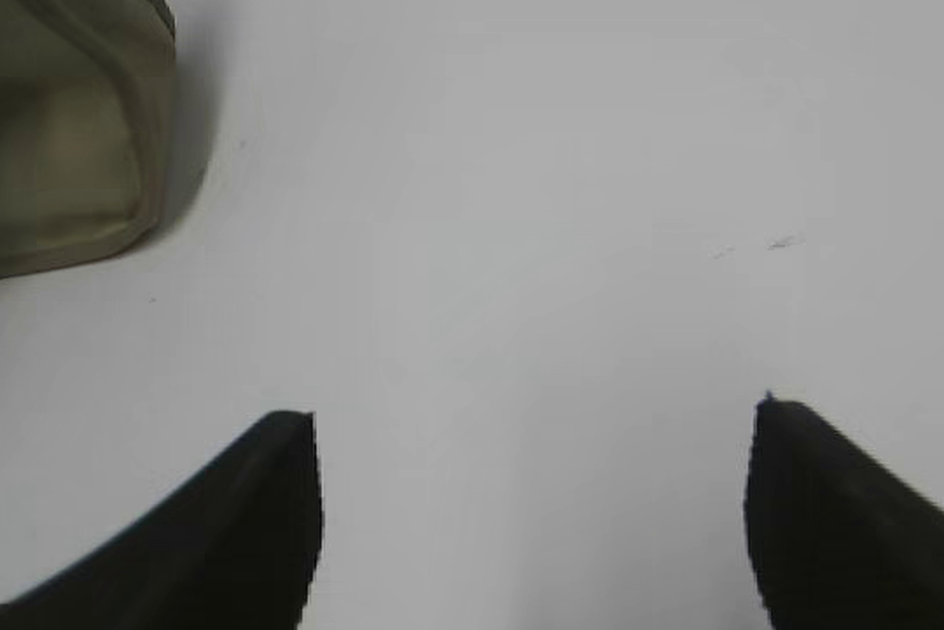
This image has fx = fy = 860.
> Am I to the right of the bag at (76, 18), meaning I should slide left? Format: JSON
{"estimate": true}
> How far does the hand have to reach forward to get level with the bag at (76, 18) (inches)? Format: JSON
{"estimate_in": 10.6}
